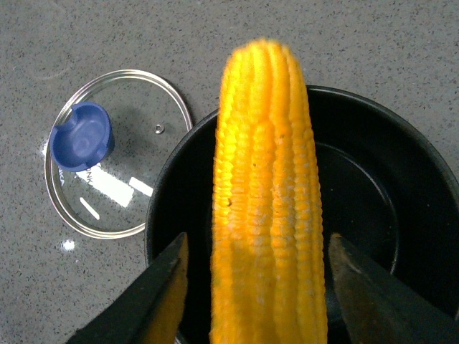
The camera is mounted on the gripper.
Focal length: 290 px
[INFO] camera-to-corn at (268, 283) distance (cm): 10.7
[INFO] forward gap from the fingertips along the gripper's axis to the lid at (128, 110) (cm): 20.7
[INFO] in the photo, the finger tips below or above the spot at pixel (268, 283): above
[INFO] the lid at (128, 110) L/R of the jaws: left
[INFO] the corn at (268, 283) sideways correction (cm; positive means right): 0.7
